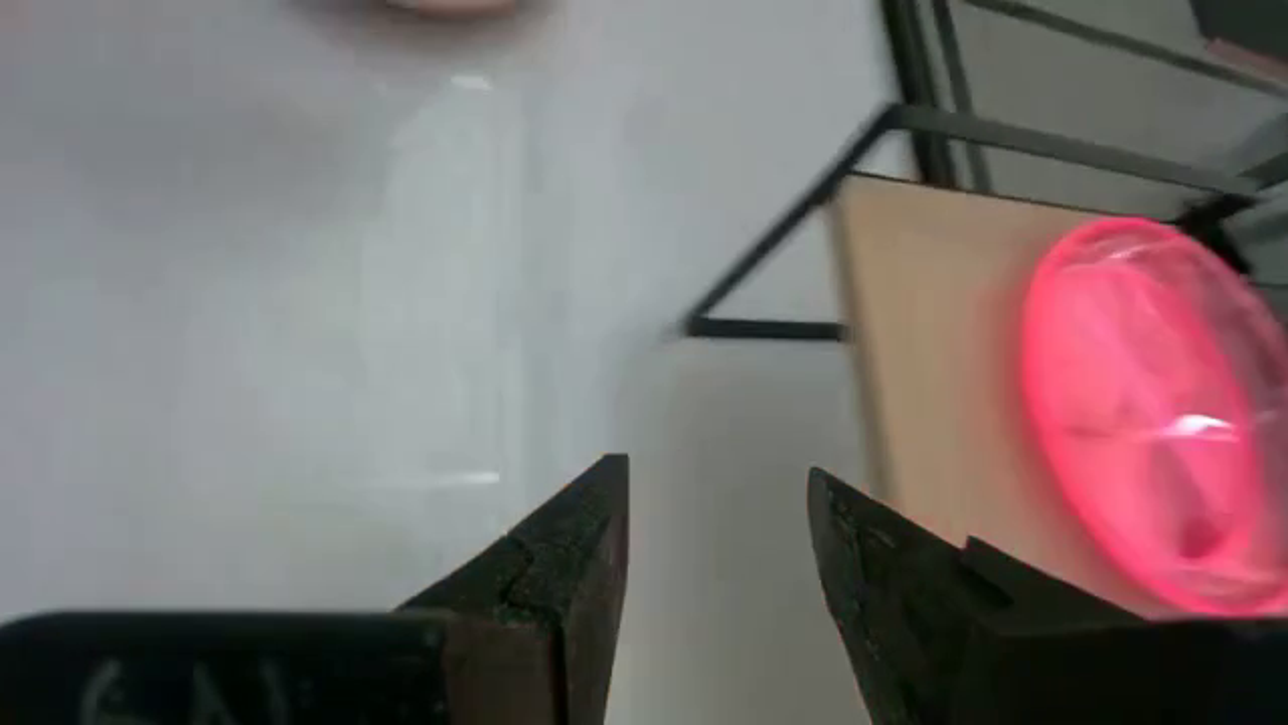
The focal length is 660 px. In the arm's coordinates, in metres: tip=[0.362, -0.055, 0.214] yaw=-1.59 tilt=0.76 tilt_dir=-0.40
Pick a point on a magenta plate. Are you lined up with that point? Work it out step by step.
Magenta plate: at (1148, 423)
Spot straight below the gripper: (515, 551)
Gap right in the picture: about 0.221 m
Gap up in the picture: about 0.045 m
Picture right, in the arm's axes = (cos(yaw), sin(yaw)) = (cos(-1.59), sin(-1.59)) = (-0.019, -1.000)
Picture up, in the arm's axes = (-sin(yaw), cos(yaw)) = (1.000, -0.019)
Move = gap right * picture right + gap up * picture up = 0.221 * (-0.019, -1.000) + 0.045 * (1.000, -0.019) = (0.041, -0.222) m
Goal = tip + move = (0.362, -0.055) + (0.041, -0.222) = (0.403, -0.277) m
Distance to move = sqrt(0.041^2 + (-0.222)^2) = 0.226 m
Lined up (within 0.02 m)? 0.226 >= 0.02, so no
